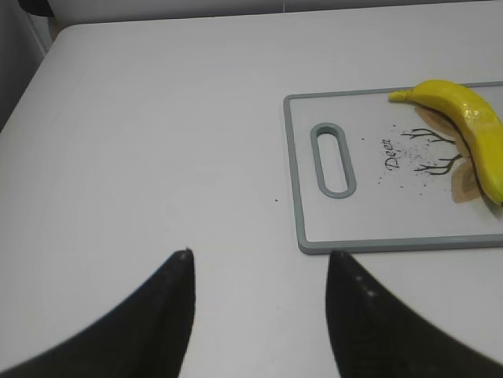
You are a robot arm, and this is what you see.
To move the banana farther from the middle of the picture, which way would it have to go, left or right? -> Right.
Splitting the picture with one vertical line so the handle and the banana land on different sides, which side gets the handle: left or right? -> Left.
